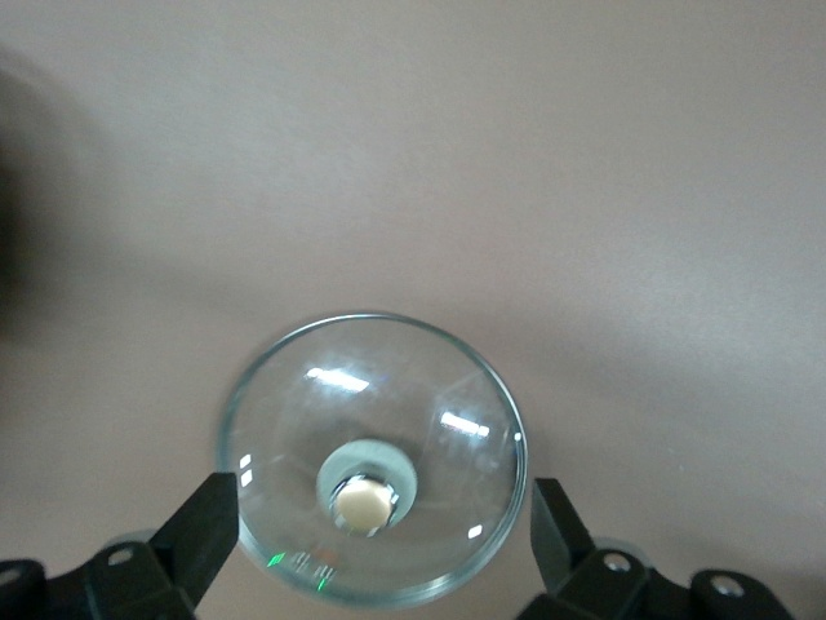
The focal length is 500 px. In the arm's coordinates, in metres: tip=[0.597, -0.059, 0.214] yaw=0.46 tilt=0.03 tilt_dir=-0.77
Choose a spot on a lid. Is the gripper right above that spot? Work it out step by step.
Lid: at (413, 388)
Spot straight below the gripper: (400, 364)
Gap right in the picture ≈ 0.009 m
Gap up in the picture ≈ -0.019 m
Picture right, in the arm's axes = (cos(yaw), sin(yaw)) = (cos(0.46), sin(0.46)) = (0.896, 0.444)
Picture up, in the arm's axes = (-sin(yaw), cos(yaw)) = (-0.444, 0.896)
Move = gap right · picture right + gap up · picture up = 0.009 · (0.896, 0.444) + (-0.019) · (-0.444, 0.896) = (0.017, -0.013) m
Target = tip + move = (0.597, -0.059) + (0.017, -0.013) = (0.614, -0.072) m
Distance to move = √(0.017² + (-0.013)²) = 0.021 m
Lined up (within 0.02 m)? 0.021 ≥ 0.02, so no
